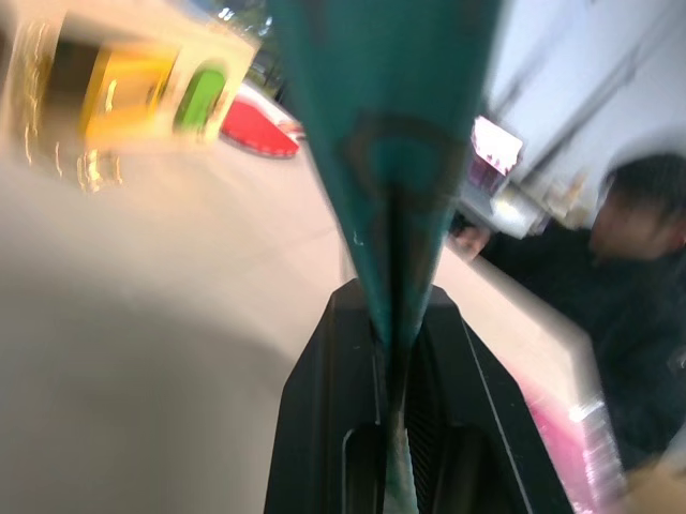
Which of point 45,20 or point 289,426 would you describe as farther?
point 45,20

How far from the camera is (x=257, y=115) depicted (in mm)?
629

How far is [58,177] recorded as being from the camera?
0.307m

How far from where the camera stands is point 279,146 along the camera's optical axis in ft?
1.868

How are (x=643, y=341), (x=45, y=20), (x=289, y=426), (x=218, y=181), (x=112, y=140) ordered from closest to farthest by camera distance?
(x=289, y=426) < (x=45, y=20) < (x=112, y=140) < (x=218, y=181) < (x=643, y=341)

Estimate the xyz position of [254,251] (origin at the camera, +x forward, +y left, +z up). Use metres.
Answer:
(0.377, 0.080, 0.007)

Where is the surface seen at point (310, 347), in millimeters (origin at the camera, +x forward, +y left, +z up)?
(69, 5, -14)

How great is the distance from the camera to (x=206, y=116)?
416 mm

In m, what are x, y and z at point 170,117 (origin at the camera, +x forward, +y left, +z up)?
(0.374, 0.154, 0.127)

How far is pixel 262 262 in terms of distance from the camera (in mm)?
369

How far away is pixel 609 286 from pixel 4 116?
3.351 feet

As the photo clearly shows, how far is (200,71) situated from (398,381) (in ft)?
1.249

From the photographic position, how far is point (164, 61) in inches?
12.95

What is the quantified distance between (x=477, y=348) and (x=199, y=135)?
424 millimetres

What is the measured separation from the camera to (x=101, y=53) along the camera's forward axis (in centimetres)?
28.2

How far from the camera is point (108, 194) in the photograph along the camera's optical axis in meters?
0.330

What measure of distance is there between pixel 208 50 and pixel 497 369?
388 millimetres

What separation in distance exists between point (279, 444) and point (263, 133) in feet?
1.861

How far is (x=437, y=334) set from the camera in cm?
6.8

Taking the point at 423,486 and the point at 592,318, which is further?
the point at 592,318

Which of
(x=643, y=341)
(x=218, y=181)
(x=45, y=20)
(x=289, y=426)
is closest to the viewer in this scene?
(x=289, y=426)

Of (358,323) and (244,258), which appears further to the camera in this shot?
(244,258)

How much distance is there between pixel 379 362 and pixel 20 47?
30.2 cm
